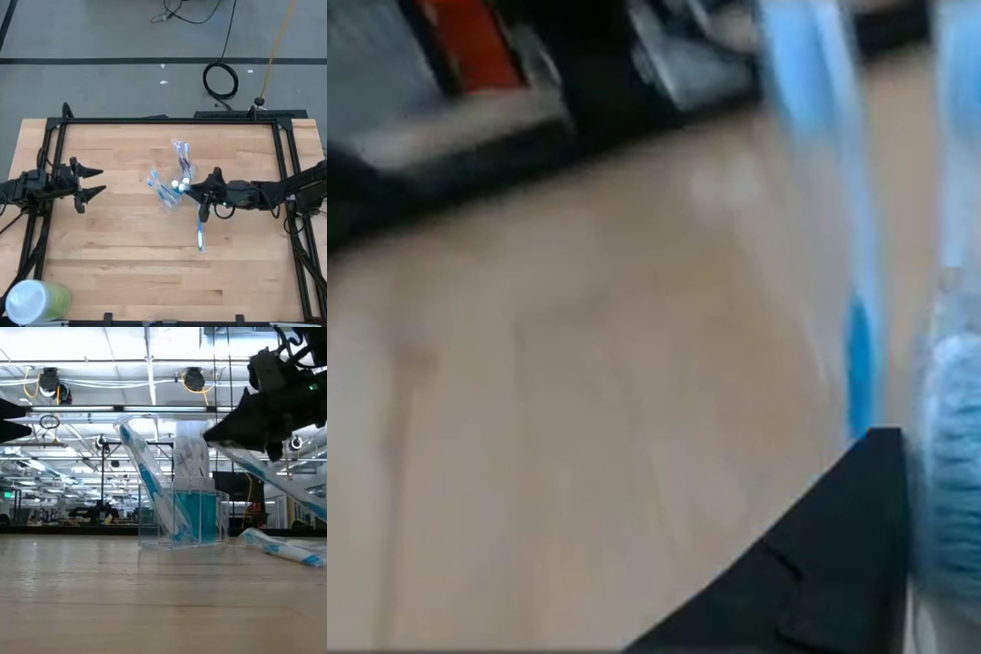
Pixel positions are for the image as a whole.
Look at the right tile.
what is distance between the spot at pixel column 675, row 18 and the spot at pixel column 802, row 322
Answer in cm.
I'd say 29.5 centimetres.
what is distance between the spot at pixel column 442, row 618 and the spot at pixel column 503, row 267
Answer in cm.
I'd say 22.3 centimetres.
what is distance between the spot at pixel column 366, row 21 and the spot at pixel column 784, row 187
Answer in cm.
I'd say 234.9 centimetres.
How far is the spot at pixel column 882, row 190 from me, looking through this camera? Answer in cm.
Looks like 44.3 centimetres.
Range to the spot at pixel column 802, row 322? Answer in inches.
Its depth is about 15.0 inches.
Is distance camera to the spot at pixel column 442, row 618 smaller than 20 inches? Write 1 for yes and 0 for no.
1
